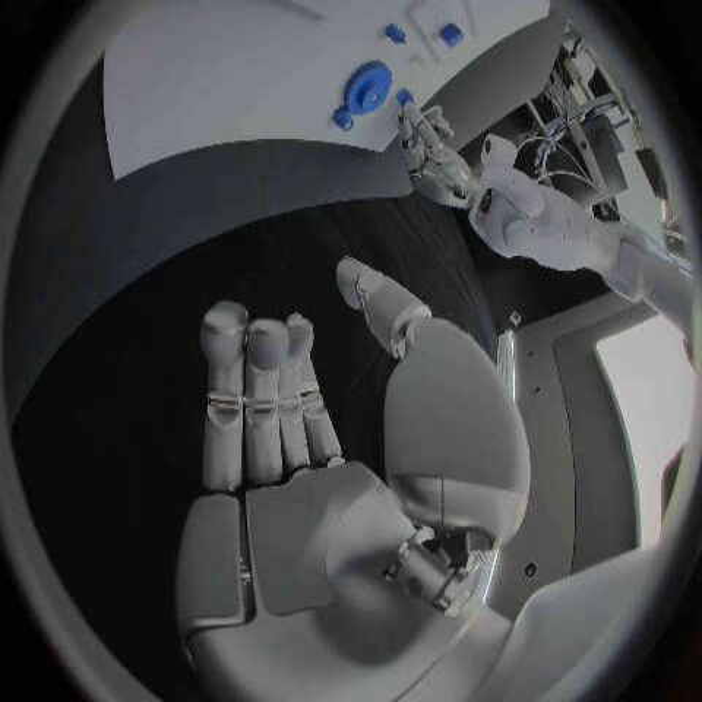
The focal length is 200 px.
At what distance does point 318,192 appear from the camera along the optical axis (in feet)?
1.10

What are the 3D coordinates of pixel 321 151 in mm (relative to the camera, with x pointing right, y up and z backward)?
(-34, 231, -229)

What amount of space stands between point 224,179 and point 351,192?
0.34m

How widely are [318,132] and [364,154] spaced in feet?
0.50

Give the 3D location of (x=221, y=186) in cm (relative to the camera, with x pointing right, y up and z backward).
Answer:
(-14.3, 15.3, -17.2)

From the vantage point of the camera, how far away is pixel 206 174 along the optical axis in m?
0.14

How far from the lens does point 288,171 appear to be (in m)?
0.23

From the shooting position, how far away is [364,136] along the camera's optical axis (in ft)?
0.79

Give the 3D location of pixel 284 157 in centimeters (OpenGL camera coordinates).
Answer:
(-7.7, 19.9, -20.0)

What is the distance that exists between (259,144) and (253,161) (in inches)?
0.84

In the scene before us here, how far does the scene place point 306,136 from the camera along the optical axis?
184 millimetres

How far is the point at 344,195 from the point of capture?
415 millimetres

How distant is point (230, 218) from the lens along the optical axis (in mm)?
231

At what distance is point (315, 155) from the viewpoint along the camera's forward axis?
0.23 meters

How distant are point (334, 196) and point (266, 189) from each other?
19.9 centimetres

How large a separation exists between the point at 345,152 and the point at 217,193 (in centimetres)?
21.0

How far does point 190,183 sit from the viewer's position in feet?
0.45
